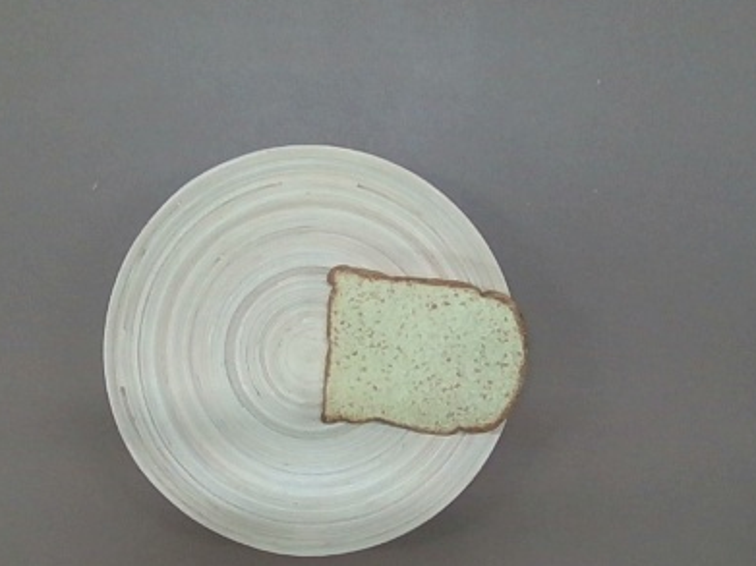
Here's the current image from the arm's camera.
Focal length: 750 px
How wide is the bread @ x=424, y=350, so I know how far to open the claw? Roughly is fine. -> about 14 centimeters
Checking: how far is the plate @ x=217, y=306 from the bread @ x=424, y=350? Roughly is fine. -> about 16 centimeters
